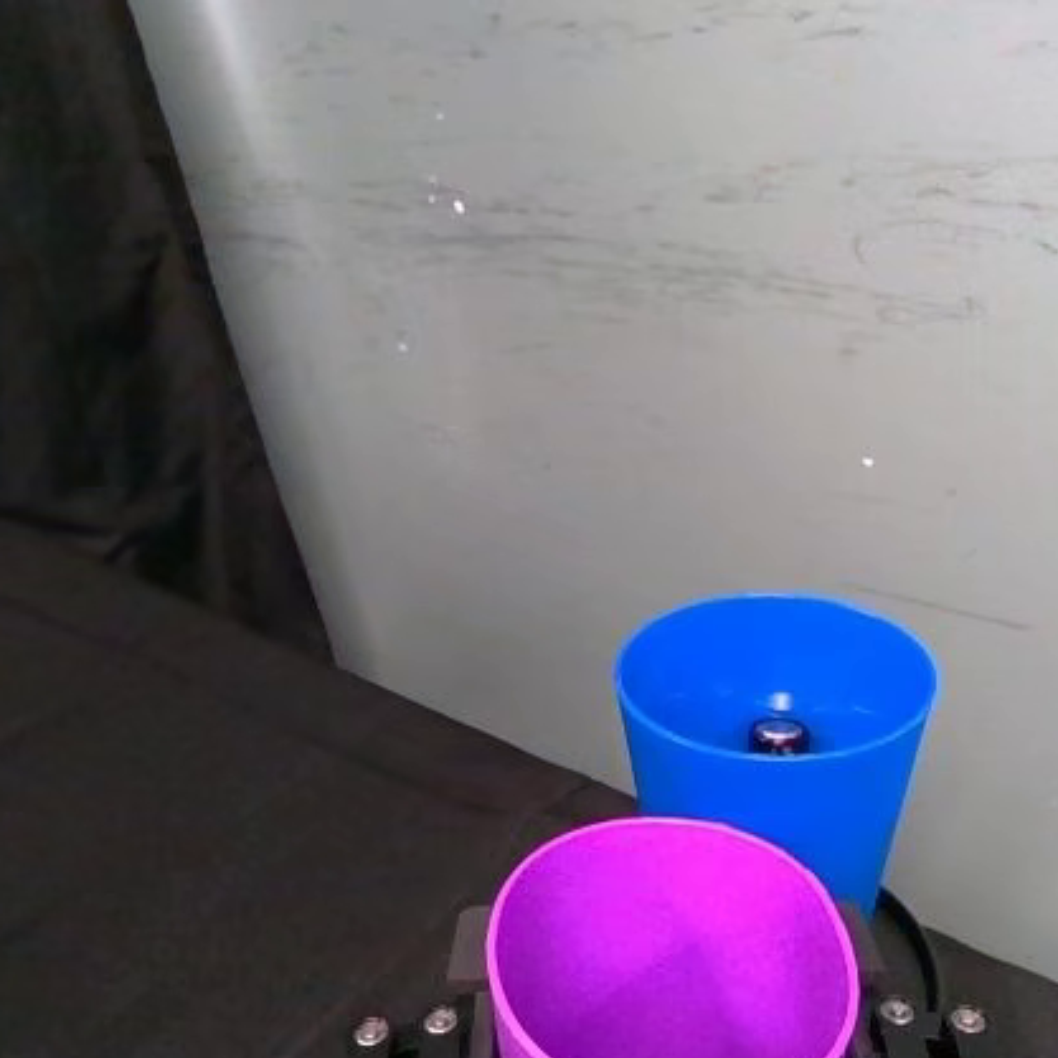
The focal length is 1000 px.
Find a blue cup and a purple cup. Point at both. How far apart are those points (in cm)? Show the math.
Blue cup: at (724, 666), depth ≈ 23.1 cm
Purple cup: at (673, 965), depth ≈ 15.7 cm
Gap in the image plane ≈ 4.7 cm
Depth gap = 23.1 − 15.7 = 7.4 cm
Distance = √(gap in the image plane² + depth gap²) = √(4.7² + 7.4²) = 8.8 cm
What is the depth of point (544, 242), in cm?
69.3
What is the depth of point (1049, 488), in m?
0.562
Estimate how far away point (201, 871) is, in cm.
41.4
